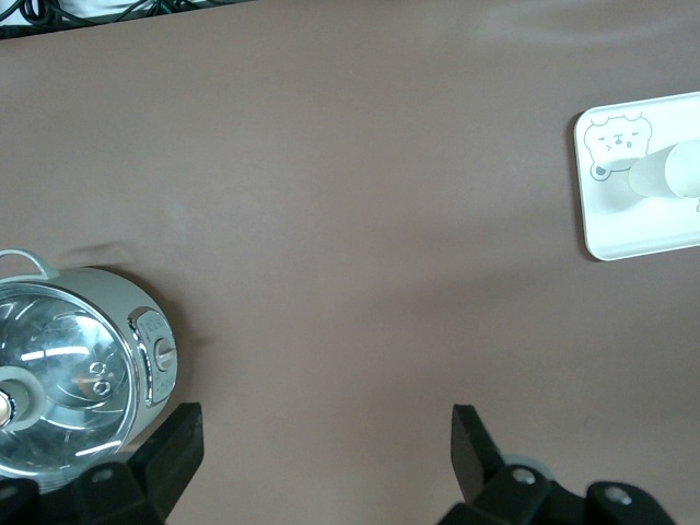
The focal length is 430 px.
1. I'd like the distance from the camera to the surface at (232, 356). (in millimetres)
Depth: 612 millimetres.
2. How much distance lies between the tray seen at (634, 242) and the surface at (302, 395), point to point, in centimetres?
Around 54.2 centimetres.
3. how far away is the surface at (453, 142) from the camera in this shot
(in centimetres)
Its depth is about 60.1 centimetres.
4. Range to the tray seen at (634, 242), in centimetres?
The tray seen at (634, 242) sits about 62.5 centimetres away.
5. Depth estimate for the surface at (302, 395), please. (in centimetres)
Estimated at 62.2 centimetres.
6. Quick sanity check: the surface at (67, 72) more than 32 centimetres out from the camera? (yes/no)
Yes.
